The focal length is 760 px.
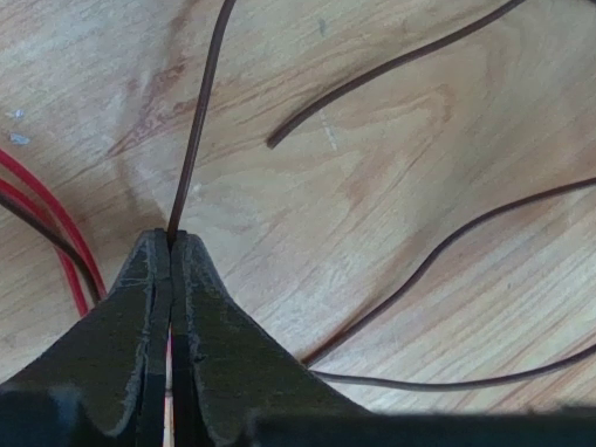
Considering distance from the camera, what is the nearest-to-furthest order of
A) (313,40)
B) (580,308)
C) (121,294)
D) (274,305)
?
1. (121,294)
2. (313,40)
3. (274,305)
4. (580,308)

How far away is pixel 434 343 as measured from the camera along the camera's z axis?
0.207m

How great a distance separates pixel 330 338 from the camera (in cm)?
18.8

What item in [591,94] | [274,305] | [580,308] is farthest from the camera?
[580,308]

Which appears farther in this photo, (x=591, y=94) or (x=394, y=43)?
(x=591, y=94)

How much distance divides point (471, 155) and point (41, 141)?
10.2 cm

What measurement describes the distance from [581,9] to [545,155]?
3.6 centimetres

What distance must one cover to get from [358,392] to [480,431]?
0.169 metres

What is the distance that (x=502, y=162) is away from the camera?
0.193 m

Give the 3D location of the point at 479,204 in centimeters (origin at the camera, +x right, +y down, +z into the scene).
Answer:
(4.3, -0.5, 19.5)

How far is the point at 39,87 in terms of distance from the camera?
0.417ft

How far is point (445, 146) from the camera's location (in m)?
0.182

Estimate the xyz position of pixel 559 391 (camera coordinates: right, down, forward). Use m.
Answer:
(0.075, 0.049, 0.243)

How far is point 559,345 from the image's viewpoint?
0.768 ft

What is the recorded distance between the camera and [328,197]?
17.0 centimetres

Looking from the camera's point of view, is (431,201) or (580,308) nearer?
(431,201)

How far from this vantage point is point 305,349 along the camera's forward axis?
18.5cm

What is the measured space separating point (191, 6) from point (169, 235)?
0.140ft

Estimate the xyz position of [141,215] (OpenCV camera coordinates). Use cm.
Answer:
(-3.1, -0.1, 14.8)

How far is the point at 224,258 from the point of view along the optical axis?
162 mm

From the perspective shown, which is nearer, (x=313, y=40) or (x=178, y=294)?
(x=178, y=294)

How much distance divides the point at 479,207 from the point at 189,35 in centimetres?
9.1

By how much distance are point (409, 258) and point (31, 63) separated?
0.338ft
